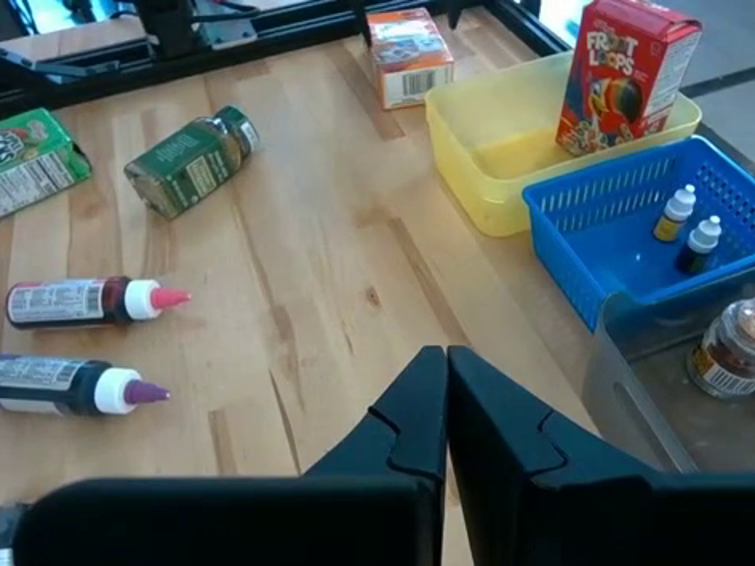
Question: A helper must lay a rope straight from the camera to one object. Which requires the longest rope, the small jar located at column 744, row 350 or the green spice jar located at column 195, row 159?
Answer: The green spice jar

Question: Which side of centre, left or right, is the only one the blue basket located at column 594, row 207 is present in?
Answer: Right

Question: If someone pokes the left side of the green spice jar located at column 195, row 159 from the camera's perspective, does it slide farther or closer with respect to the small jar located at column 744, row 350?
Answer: Closer

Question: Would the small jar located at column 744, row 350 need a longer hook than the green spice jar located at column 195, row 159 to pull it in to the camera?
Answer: No

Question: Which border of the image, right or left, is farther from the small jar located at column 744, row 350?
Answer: Left

